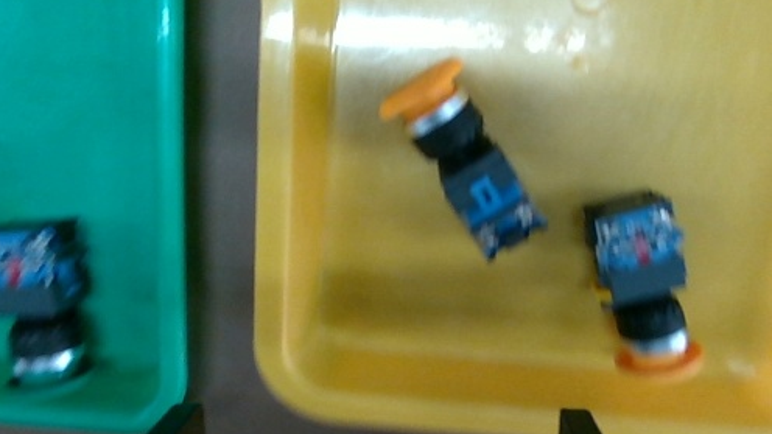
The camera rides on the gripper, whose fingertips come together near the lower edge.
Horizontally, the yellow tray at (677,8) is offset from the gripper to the right.
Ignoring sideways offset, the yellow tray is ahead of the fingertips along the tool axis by 11 centimetres.
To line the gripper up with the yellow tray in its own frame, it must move 13 centimetres up.
